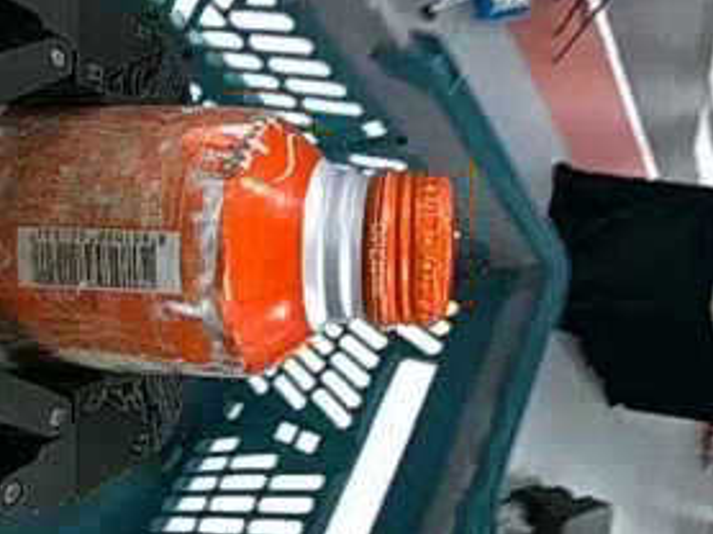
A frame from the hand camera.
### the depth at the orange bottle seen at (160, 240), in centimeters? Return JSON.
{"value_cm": 11.8}

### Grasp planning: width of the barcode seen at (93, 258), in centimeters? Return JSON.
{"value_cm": 1.3}

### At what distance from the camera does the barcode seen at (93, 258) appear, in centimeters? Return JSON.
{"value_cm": 12.2}

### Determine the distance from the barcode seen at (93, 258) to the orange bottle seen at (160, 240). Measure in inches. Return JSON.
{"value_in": 0.7}

